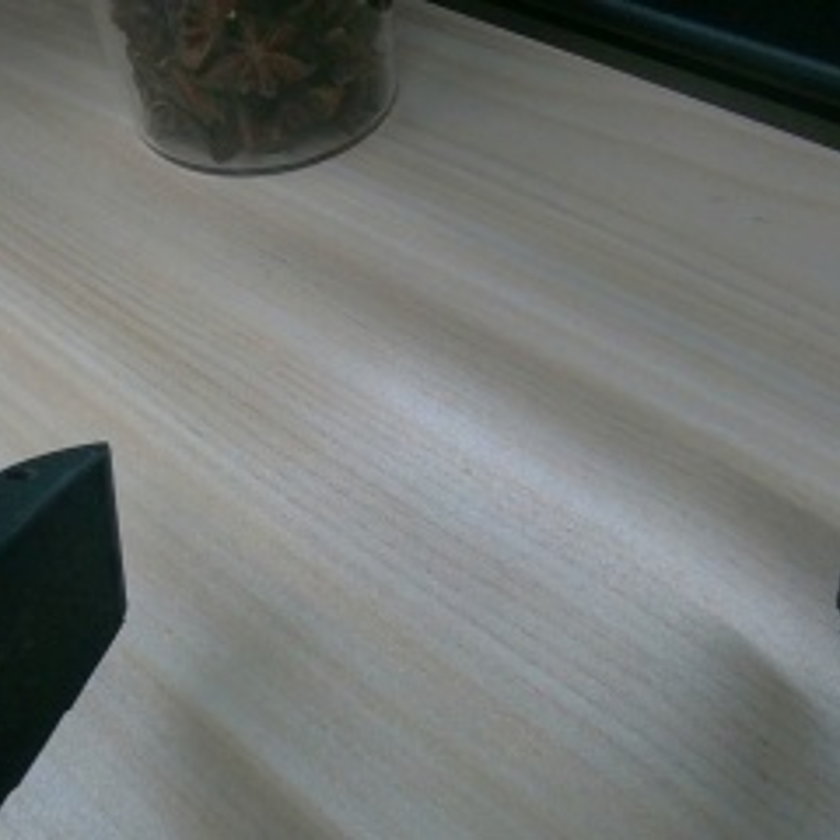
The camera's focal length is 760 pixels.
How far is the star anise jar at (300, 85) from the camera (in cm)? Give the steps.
Actual span ≈ 5.7 cm
Opposite edges: (131, 85), (393, 85)
Apparent span = 393 - 131 = 262 px
Depth = focal length * actual span / apparent span = 760 * 5.7 / 262 = 16.5 cm
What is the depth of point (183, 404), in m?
0.133
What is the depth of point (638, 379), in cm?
13.3
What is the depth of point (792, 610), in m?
0.109
